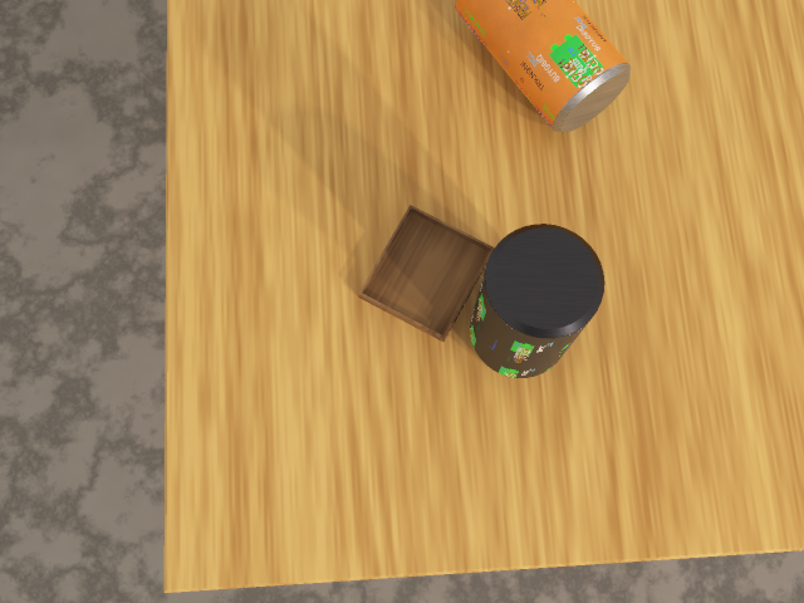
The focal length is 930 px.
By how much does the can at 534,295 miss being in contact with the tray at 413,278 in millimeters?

7

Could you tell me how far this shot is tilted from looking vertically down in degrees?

16

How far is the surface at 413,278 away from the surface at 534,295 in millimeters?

144

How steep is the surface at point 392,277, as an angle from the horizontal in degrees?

0

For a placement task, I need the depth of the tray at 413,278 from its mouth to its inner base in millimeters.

8

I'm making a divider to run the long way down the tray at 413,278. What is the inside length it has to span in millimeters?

69

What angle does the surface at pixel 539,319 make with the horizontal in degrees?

0

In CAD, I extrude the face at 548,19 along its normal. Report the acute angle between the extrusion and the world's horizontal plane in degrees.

84

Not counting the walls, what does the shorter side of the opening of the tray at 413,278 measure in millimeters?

62

